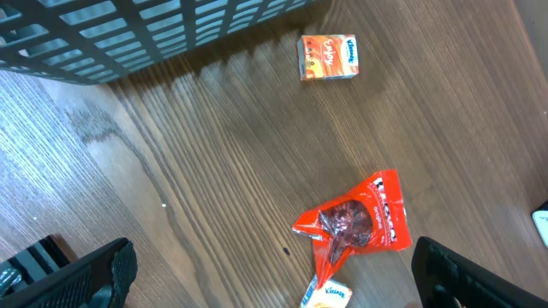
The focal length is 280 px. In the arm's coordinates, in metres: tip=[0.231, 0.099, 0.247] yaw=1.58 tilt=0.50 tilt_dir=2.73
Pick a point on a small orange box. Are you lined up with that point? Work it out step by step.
Small orange box: pixel (328, 51)
Where the gripper would land: (227, 181)
Gap right in the image ~ 0.121 m
Gap up in the image ~ 0.163 m
Image right, in the arm's axes = (cos(yaw), sin(yaw)) = (cos(1.58), sin(1.58)) = (-0.009, 1.000)
Image up, in the arm's axes = (-sin(yaw), cos(yaw)) = (-1.000, -0.009)
Move = gap right * image right + gap up * image up = 0.121 * (-0.009, 1.000) + 0.163 * (-1.000, -0.009) = (-0.164, 0.120) m
New position = tip + move = (0.231, 0.099) + (-0.164, 0.120) = (0.067, 0.219) m
Length of the move = sqrt((-0.164)**2 + 0.120**2) = 0.203 m
Lined up (within 0.02 m)? 0.203 >= 0.02, so no
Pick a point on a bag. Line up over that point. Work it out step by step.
Bag: pixel (356, 225)
Where the gripper would land: (227, 181)
Gap right in the image ~ 0.154 m
Gap up in the image ~ -0.052 m
Image right, in the arm's axes = (cos(yaw), sin(yaw)) = (cos(1.58), sin(1.58)) = (-0.009, 1.000)
Image up, in the arm's axes = (-sin(yaw), cos(yaw)) = (-1.000, -0.009)
Move = gap right * image right + gap up * image up = 0.154 * (-0.009, 1.000) + (-0.052) * (-1.000, -0.009) = (0.051, 0.154) m
New position = tip + move = (0.231, 0.099) + (0.051, 0.154) = (0.282, 0.253) m
Length of the move = sqrt(0.051**2 + 0.154**2) = 0.162 m
Already lined up (within 0.02 m)? 0.162 >= 0.02, so no
